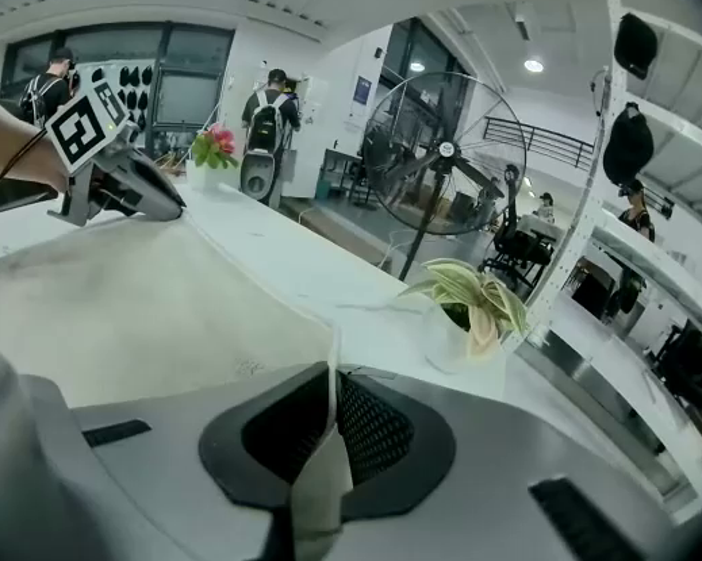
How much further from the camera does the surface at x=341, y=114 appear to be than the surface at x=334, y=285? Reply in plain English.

Measured from the camera, the surface at x=341, y=114 sits behind the surface at x=334, y=285 by 2.47 m.

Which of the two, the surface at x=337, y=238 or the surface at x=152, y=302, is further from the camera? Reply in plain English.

Of the surface at x=337, y=238 and the surface at x=152, y=302, the one sitting further away is the surface at x=337, y=238.

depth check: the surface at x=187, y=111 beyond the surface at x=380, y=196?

Yes.

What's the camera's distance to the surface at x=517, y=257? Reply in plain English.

The surface at x=517, y=257 appears at a camera distance of 1.75 m.

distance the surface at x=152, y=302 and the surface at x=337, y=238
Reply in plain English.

Measured in 3D, the distance from the surface at x=152, y=302 to the surface at x=337, y=238 is 1.87 m.

